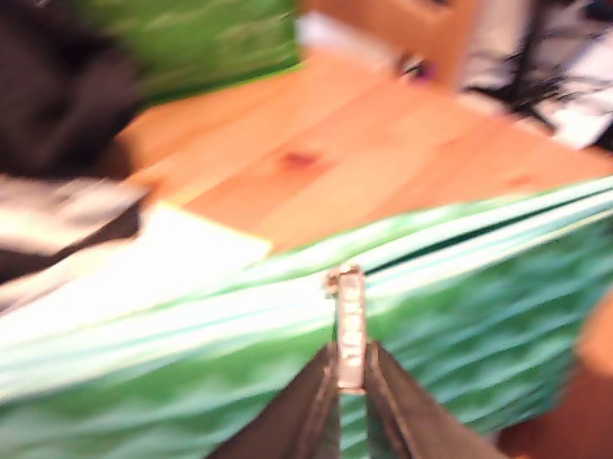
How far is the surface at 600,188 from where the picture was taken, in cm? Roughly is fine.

16 centimetres

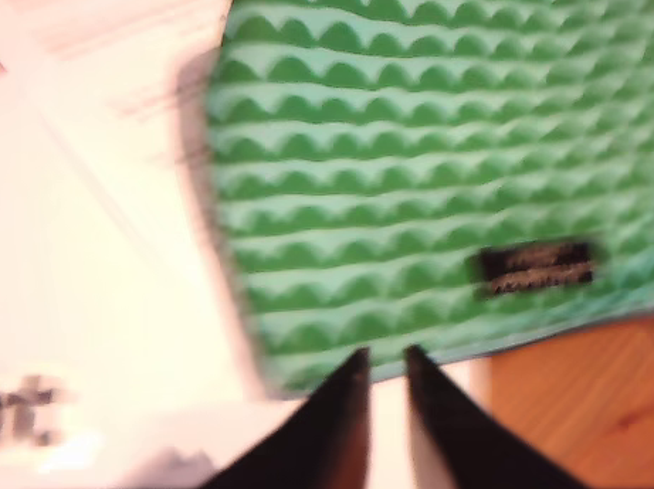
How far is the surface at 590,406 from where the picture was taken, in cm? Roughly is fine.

26 centimetres

